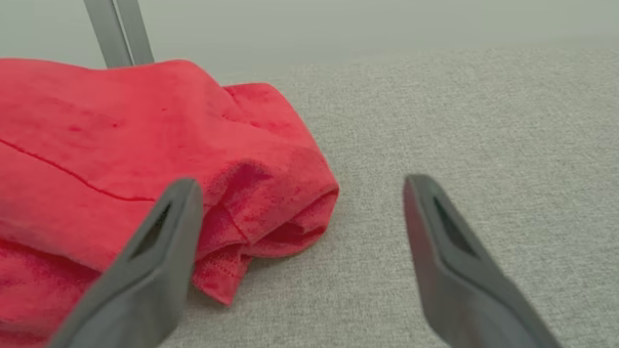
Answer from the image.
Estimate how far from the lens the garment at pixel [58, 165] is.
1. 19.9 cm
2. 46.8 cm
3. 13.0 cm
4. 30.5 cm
1
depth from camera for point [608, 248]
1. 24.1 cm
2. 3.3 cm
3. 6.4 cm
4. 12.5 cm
1
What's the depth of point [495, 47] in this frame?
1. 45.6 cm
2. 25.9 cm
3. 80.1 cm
1
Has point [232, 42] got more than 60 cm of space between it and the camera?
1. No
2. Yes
2
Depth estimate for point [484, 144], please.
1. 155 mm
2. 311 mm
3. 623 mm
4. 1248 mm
2
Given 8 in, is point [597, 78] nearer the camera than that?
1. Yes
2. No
2
